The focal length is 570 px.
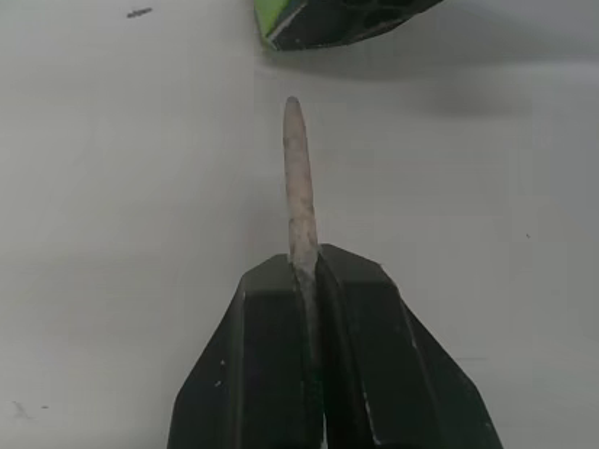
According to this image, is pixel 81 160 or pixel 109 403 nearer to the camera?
pixel 109 403

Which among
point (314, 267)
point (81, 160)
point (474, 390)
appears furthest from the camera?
point (81, 160)

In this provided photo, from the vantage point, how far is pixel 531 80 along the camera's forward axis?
15.6cm

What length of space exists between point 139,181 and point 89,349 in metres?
0.042

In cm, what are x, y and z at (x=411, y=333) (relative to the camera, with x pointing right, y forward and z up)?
(1.3, 7.1, -1.3)

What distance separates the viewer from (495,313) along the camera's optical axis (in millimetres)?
124

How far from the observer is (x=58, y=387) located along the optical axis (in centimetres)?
11.1

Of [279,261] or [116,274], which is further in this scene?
[116,274]

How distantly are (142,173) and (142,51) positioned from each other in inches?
1.63

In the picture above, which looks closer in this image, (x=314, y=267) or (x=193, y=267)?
(x=314, y=267)

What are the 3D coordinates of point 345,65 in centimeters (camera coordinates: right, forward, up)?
(1.2, 15.5, 4.3)

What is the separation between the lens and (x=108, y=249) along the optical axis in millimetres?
126

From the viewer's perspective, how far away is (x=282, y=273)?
86mm

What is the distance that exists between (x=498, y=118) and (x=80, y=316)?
0.112 meters

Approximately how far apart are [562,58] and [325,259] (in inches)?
4.42

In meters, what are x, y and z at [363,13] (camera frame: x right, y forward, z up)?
(0.015, 0.139, 0.051)

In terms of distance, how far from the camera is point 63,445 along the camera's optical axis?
10.6cm

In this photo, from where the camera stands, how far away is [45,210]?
130 mm

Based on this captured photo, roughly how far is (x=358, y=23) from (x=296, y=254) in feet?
0.252

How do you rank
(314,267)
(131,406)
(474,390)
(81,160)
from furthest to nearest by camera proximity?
(81,160) → (131,406) → (314,267) → (474,390)

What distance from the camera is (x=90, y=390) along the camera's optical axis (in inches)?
4.38

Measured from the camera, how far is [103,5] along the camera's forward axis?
165 mm

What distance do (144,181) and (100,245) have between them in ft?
0.062
